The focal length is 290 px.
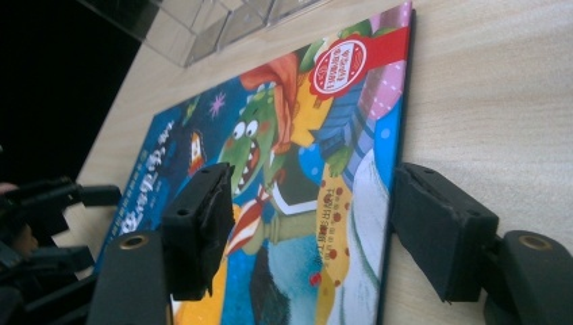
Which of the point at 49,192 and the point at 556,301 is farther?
the point at 49,192

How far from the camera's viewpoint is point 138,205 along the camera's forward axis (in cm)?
25.8

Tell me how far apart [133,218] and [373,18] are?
241mm

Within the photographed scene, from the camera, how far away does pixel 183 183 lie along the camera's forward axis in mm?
215

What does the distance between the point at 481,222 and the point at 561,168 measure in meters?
0.045

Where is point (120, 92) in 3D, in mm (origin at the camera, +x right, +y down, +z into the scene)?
(-312, -132, 553)

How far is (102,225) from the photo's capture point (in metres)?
0.328

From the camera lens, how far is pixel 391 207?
0.302ft

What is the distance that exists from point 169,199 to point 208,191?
15.8 centimetres

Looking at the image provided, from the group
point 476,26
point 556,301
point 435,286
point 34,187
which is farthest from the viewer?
point 34,187

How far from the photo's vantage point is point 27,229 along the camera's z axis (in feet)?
0.890

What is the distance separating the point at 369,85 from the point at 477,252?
76mm

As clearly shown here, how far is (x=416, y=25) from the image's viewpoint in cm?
13.5

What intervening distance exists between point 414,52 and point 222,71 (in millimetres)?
184

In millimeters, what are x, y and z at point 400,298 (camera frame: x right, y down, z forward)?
(39, 46, 98)

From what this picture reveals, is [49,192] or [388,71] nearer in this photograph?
[388,71]

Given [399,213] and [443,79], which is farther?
[443,79]

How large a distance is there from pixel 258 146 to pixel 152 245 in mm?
110

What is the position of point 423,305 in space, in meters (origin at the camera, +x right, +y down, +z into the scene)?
(0.044, 0.046, 0.093)

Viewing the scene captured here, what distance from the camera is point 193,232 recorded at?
0.222ft

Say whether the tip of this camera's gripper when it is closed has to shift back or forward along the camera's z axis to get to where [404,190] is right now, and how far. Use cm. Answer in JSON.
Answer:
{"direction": "back", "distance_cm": 2.8}

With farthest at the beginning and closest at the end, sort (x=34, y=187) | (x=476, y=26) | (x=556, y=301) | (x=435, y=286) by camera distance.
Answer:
(x=34, y=187) → (x=476, y=26) → (x=435, y=286) → (x=556, y=301)

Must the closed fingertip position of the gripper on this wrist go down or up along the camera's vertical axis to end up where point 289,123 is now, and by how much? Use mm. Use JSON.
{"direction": "up", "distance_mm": 27}

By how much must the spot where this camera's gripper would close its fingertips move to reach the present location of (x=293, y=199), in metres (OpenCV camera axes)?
(-0.005, 0.009, 0.013)

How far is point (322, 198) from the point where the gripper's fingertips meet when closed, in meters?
0.009

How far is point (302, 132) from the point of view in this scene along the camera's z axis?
14.4cm

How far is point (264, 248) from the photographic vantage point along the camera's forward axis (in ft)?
0.412
